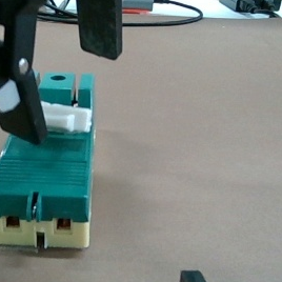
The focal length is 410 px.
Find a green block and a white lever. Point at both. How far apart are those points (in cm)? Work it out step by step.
Green block: at (43, 172), depth ≈ 17.9 cm
White lever: at (66, 117), depth ≈ 19.1 cm
Offset across the image ≈ 2.6 cm
Depth offset = 19.1 − 17.9 = 1.2 cm
Distance = √(offset across the image² + depth offset²) = √(2.6² + 1.2²) = 2.9 cm
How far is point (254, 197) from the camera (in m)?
0.217
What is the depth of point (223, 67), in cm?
41.0
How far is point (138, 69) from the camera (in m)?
0.400
